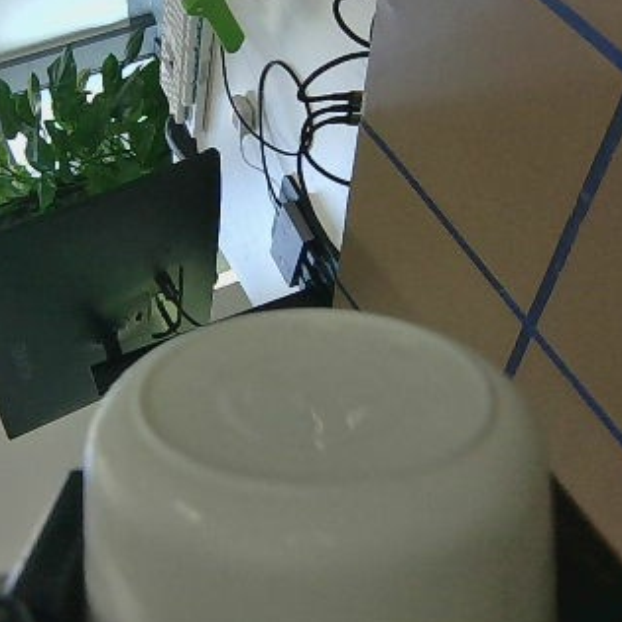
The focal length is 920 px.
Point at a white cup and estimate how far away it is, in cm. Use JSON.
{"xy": [313, 477], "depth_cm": 9.6}
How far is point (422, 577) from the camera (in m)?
0.091
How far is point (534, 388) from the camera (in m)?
0.684
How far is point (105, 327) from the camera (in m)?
1.150
